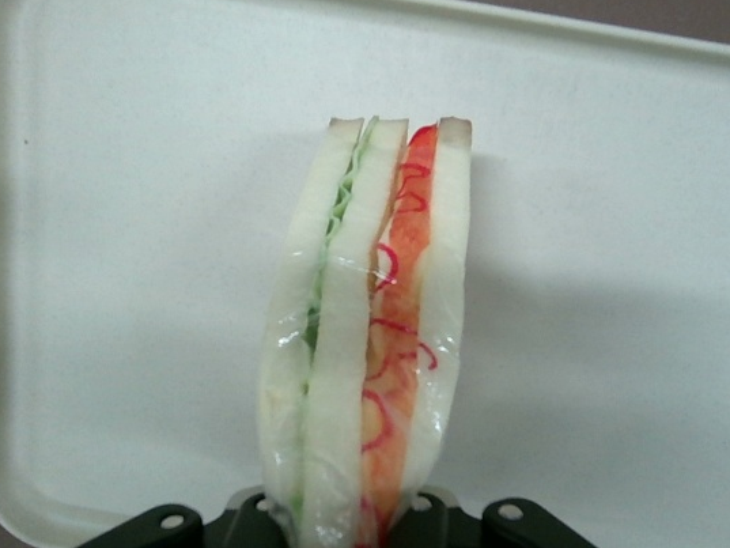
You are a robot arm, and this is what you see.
**Question:** camera to the sandwich at <365, 355> distance pls
**Answer:** around 117 millimetres

**Question:** Compute the depth of the surface at <676, 278> in camera coordinates.
**Answer:** around 210 millimetres

**Question:** Tell me which of the surface at <437, 484> and the surface at <403, 521> sits nearer to the lens.
**Answer:** the surface at <403, 521>

**Question:** I'd like the distance from the camera to the surface at <180, 186>.
**Answer:** around 227 millimetres

**Question:** What's the z-distance of the surface at <25, 231> from the camera?
**Answer:** around 238 millimetres

**Question:** The surface at <572, 482> — depth?
**Answer:** around 231 millimetres

